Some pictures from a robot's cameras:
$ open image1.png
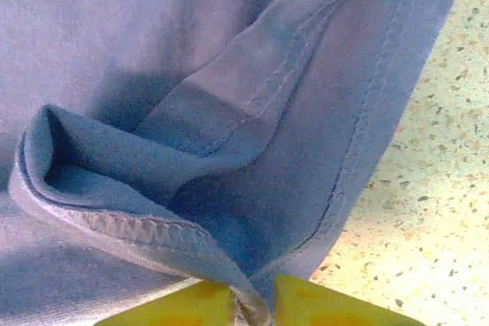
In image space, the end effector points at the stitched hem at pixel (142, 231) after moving up.
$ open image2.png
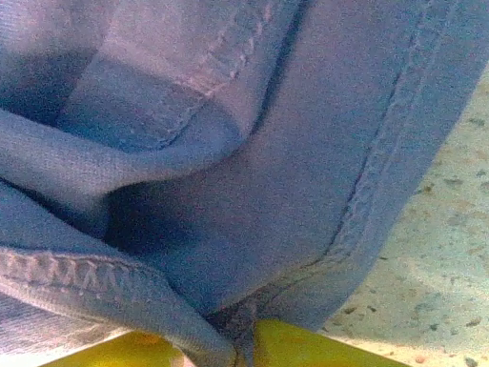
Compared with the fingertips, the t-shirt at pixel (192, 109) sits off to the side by 0.2 inches to the left.
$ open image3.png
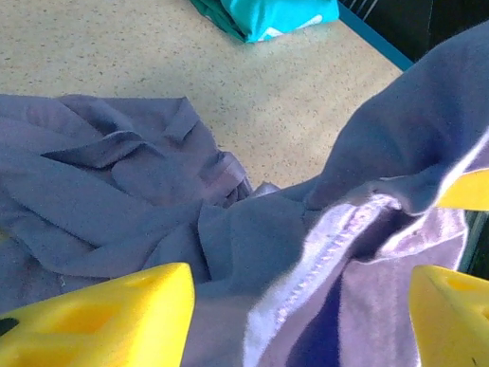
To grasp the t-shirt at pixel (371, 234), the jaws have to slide right.
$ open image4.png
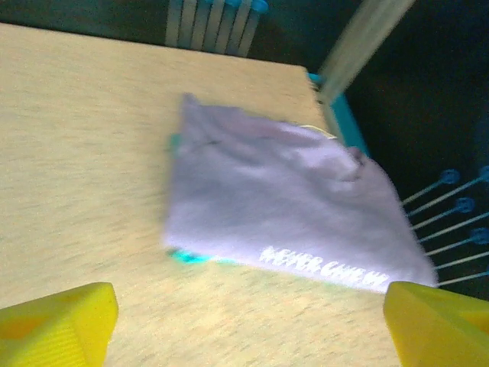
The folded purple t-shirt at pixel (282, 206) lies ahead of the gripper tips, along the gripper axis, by 6.2 inches.
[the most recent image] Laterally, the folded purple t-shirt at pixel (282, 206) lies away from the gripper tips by 1.2 inches to the right.
